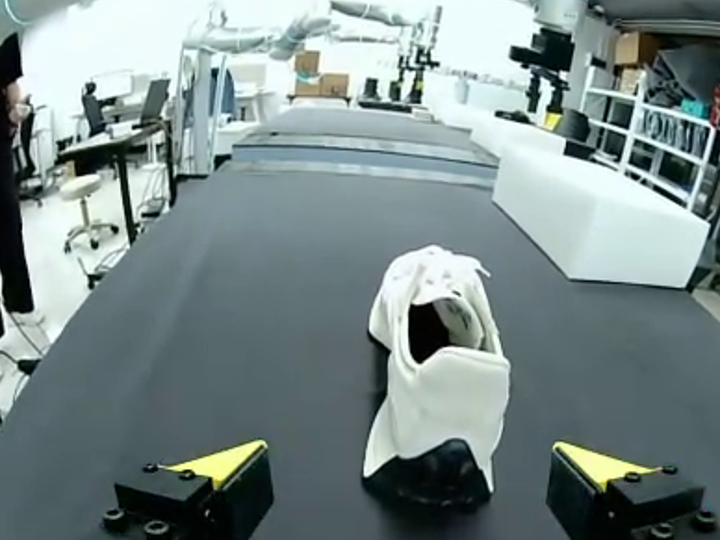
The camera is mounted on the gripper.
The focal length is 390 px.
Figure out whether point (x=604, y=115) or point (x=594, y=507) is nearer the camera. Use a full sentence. When point (x=594, y=507) and point (x=604, y=115) are compared by distance to the camera, the closer is point (x=594, y=507).
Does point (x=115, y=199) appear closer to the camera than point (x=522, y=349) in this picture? No
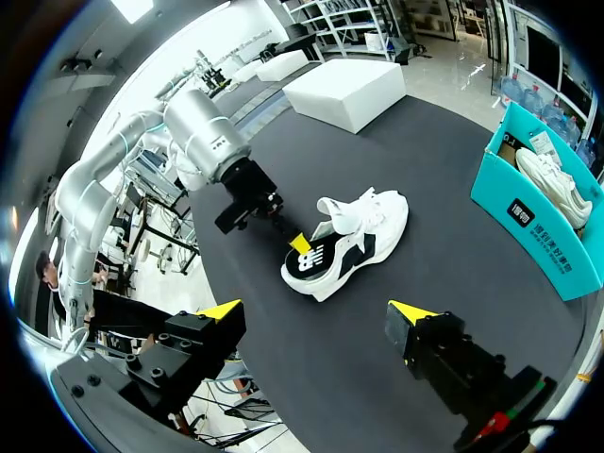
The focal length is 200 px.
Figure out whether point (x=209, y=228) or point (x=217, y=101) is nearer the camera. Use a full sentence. When point (x=217, y=101) and point (x=209, y=228) are compared by distance to the camera, the closer is point (x=209, y=228).
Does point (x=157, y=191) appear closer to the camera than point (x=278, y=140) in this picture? No
